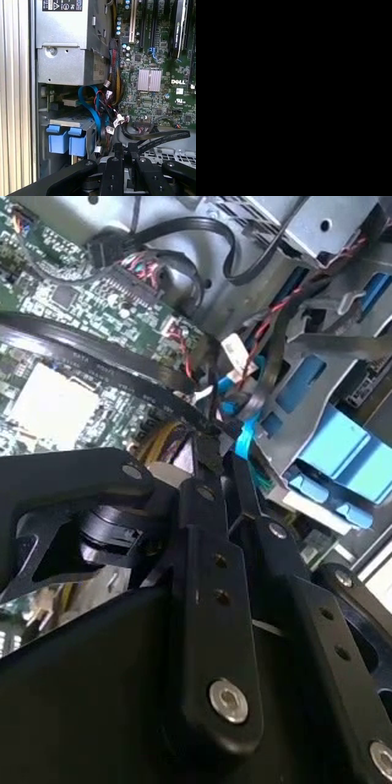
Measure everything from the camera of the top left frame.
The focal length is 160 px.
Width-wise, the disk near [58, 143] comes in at 2.7 cm.
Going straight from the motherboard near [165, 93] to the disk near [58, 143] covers 21.8 cm.
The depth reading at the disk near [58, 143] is 22.3 cm.
